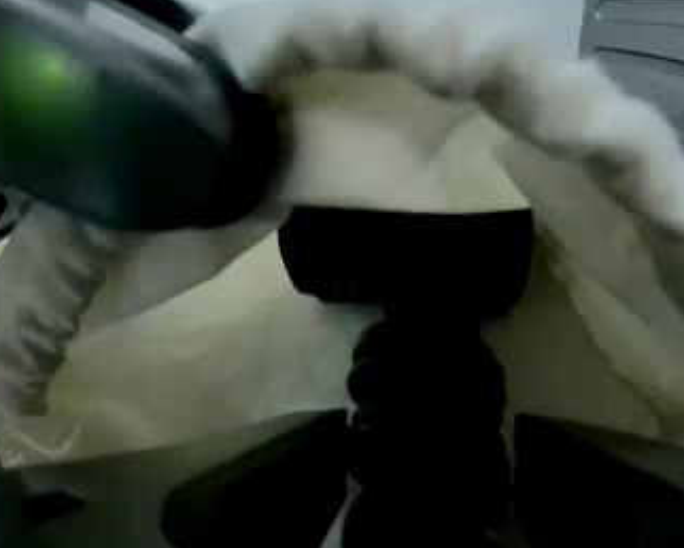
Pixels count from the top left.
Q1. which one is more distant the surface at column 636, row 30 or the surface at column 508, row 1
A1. My answer is the surface at column 508, row 1.

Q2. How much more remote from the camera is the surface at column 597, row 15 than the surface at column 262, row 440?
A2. Approximately 27.5 cm.

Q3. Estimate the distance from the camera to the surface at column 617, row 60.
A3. Its depth is about 34.1 cm.

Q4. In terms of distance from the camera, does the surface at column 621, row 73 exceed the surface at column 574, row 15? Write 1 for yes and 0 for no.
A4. 0

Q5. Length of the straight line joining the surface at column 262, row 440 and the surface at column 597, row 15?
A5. roughly 73.5 cm

